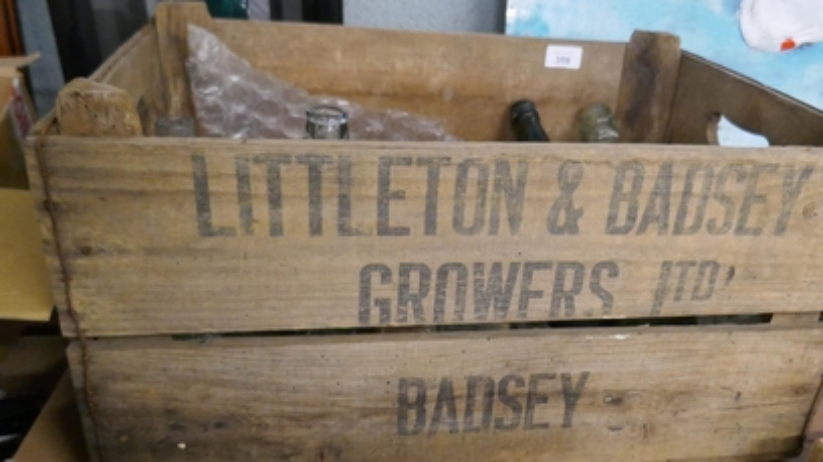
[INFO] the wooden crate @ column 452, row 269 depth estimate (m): 0.692
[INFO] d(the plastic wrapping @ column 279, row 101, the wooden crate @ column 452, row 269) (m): 0.340
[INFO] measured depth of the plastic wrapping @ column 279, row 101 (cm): 95.5
